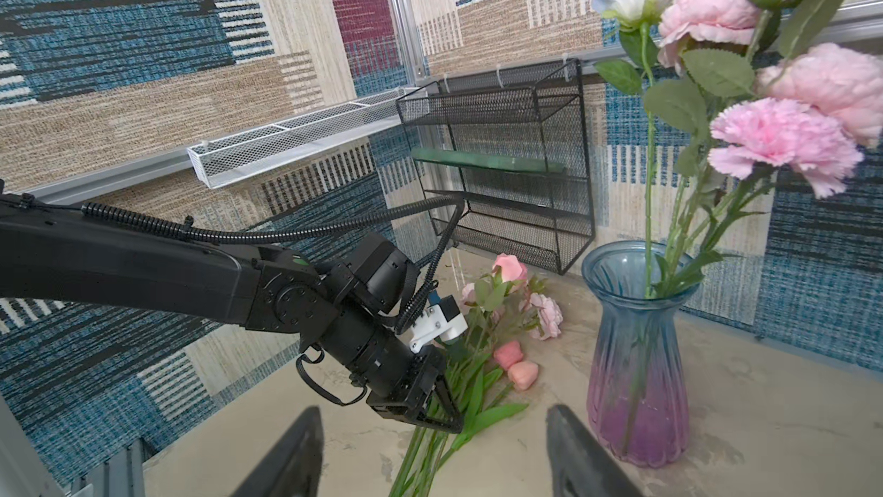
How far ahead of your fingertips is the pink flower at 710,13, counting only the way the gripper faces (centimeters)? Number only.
26
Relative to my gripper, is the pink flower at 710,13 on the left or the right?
right
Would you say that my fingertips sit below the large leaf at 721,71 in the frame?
yes
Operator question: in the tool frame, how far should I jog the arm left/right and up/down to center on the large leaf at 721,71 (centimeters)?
21 to the right; 6 up
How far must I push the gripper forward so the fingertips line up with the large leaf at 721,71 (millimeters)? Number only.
231
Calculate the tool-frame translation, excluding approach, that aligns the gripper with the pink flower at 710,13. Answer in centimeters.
21 to the right; 10 up
